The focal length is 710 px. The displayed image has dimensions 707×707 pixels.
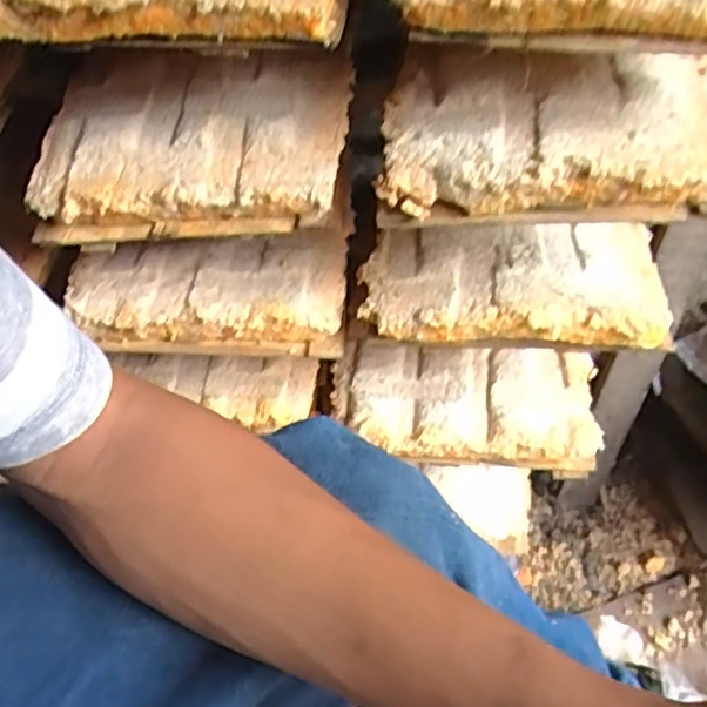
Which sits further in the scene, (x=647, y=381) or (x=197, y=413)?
(x=647, y=381)

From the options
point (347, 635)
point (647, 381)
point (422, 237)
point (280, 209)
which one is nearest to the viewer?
point (347, 635)

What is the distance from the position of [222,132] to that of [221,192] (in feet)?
0.182

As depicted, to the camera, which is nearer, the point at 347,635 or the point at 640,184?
the point at 347,635

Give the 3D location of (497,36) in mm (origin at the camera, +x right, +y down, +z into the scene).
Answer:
(81, -179, 404)

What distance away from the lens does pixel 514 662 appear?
236 mm

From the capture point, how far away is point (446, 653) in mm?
244

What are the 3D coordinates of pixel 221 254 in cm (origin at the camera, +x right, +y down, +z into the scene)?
(-11.4, -8.6, 61.9)

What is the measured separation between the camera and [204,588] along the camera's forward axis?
27.2cm

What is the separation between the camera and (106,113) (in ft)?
1.781

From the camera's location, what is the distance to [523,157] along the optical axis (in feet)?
1.495

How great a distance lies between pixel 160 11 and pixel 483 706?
39.2 centimetres

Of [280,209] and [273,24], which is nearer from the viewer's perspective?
[273,24]

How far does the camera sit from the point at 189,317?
22.10 inches

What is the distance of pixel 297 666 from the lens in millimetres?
266

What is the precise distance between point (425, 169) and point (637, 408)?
0.456m

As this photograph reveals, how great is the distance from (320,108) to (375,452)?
29.7cm

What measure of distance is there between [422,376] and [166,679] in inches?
16.28

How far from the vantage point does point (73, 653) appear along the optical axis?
311 mm

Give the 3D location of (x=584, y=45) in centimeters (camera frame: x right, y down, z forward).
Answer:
(12.9, -17.3, 40.1)

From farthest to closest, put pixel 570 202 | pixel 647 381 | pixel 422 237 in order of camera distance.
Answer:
pixel 647 381 > pixel 422 237 > pixel 570 202

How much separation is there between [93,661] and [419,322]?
0.319 m

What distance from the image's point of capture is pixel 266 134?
51.6 cm
